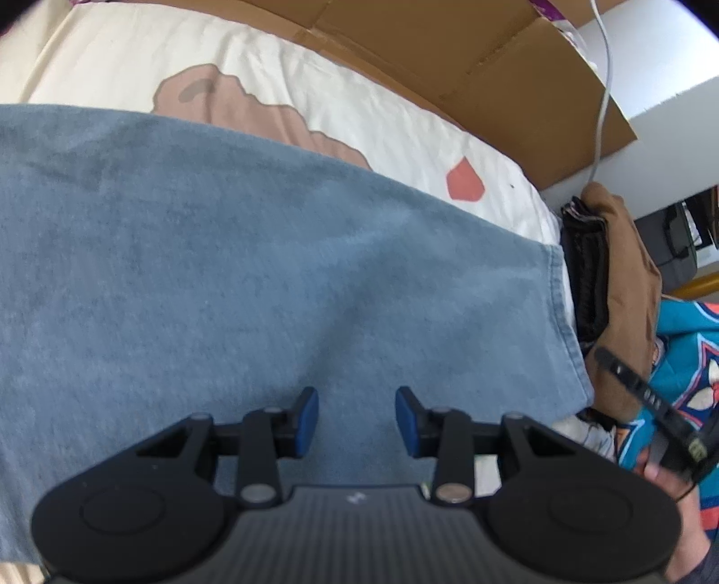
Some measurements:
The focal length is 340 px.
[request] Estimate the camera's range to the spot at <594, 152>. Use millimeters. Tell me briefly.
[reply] Looks like 352 mm.
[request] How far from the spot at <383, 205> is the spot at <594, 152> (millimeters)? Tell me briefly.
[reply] approx 381 mm
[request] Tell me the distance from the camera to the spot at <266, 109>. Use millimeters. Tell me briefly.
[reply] That's 220 mm.
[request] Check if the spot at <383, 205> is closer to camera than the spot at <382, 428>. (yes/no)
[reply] no
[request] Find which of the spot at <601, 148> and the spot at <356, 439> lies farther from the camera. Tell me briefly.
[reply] That would be the spot at <601, 148>.
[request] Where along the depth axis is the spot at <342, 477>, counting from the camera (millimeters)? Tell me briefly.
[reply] Around 181 mm.
